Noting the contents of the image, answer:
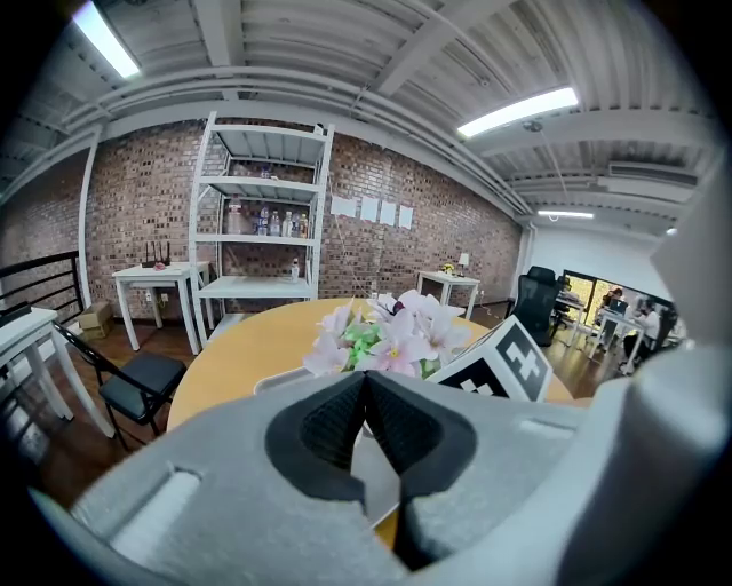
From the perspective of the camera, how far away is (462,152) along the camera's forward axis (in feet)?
6.683

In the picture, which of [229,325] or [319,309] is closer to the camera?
[319,309]

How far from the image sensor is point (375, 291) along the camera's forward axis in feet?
7.731

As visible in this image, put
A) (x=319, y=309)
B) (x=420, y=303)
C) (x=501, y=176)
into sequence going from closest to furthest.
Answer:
(x=420, y=303), (x=319, y=309), (x=501, y=176)

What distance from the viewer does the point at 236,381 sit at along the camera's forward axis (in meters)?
0.265

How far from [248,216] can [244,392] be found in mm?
1832

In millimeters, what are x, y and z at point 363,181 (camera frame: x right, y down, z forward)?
(-35, -1313, 1878)

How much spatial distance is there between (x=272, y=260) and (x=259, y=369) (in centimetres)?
165.9

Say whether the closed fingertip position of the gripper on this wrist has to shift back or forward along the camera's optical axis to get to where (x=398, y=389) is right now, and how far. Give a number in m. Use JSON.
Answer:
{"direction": "back", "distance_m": 0.031}

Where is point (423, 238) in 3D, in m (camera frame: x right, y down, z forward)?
(0.860, -0.773, 2.447)

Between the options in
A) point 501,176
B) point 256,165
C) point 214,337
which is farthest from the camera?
point 501,176

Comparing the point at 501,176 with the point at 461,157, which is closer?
the point at 461,157

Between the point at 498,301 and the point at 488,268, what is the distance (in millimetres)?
1295

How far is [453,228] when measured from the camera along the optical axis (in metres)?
2.646

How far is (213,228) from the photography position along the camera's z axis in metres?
1.355

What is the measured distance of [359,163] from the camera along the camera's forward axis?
1.797m

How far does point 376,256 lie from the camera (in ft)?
7.286

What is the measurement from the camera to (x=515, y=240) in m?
3.748

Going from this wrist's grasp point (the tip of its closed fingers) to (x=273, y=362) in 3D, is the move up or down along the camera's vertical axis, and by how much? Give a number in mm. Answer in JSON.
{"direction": "down", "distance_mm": 109}

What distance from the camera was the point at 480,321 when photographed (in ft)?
9.060

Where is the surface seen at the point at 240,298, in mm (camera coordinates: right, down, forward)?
(-1370, 85, 1649)

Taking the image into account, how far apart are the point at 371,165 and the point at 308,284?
1.628m

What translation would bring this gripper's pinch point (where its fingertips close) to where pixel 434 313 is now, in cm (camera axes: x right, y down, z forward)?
(6.6, -2.9, 7.0)

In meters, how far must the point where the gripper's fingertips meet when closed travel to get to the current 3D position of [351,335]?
0.068

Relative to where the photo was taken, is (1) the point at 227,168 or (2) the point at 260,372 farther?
(1) the point at 227,168

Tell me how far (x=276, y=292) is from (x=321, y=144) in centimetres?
126.0

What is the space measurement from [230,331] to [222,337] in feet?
0.123
